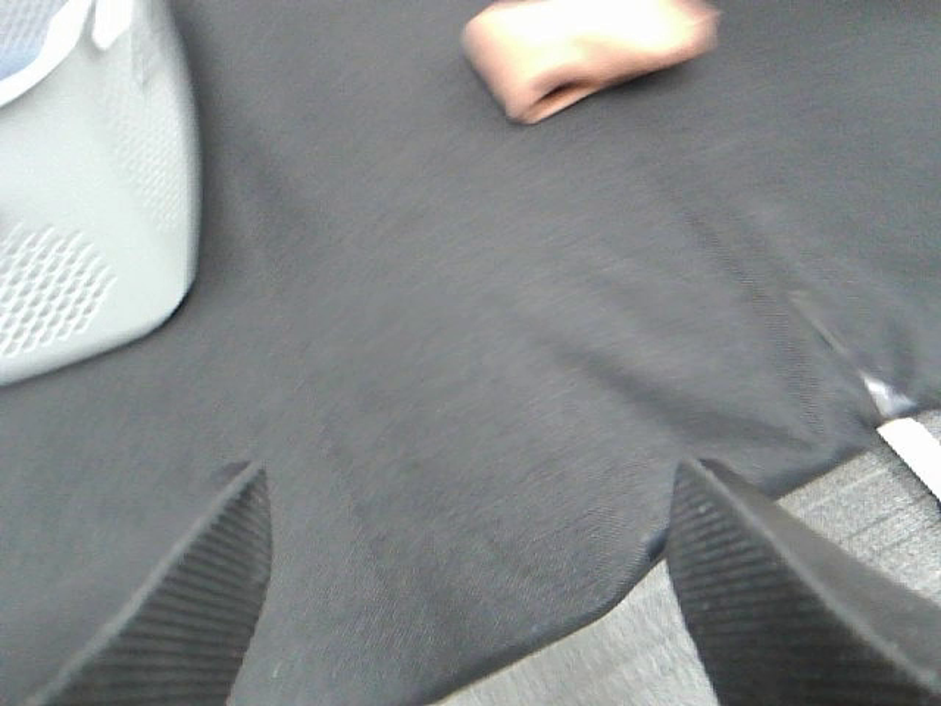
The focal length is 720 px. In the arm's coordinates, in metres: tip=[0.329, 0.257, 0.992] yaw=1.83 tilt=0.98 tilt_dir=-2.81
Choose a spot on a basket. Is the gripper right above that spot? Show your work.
Basket: pixel (88, 193)
Going straight down, the gripper lands: below the picture
Error right in the picture ≈ -0.200 m
Error up in the picture ≈ 0.218 m
Picture right, in the arm's axes = (cos(yaw), sin(yaw)) = (cos(1.83), sin(1.83)) = (-0.256, 0.967)
Picture up, in the arm's axes = (-sin(yaw), cos(yaw)) = (-0.967, -0.256)
Move = error right × picture right + error up × picture up = -0.200 × (-0.256, 0.967) + 0.218 × (-0.967, -0.256) = (-0.160, -0.249) m
Target = tip + move = (0.329, 0.257) + (-0.160, -0.249) = (0.169, 0.008) m
Length of the move = √((-0.160)² + (-0.249)²) = 0.296 m
Lined up (within 0.02 m)? 0.296 ≥ 0.02, so no
